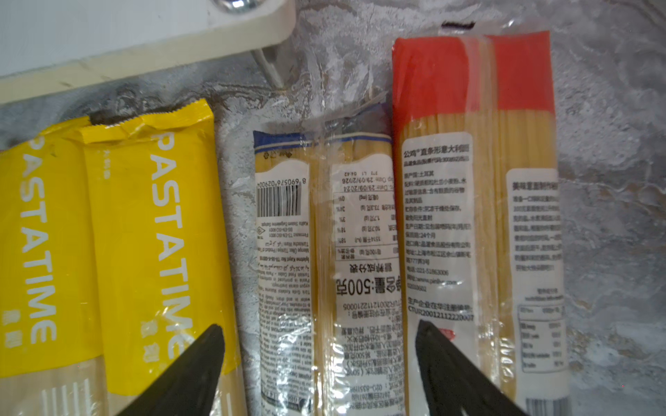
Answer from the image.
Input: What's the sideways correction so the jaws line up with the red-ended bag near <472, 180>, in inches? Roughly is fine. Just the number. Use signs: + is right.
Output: +3
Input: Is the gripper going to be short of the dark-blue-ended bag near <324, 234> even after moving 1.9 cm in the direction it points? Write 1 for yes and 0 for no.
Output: 1
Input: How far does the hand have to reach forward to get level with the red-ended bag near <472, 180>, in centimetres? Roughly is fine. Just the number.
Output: 5
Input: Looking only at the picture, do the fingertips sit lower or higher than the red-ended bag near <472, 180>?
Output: lower
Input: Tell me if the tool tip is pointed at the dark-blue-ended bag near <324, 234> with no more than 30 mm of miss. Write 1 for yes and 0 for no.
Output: 1
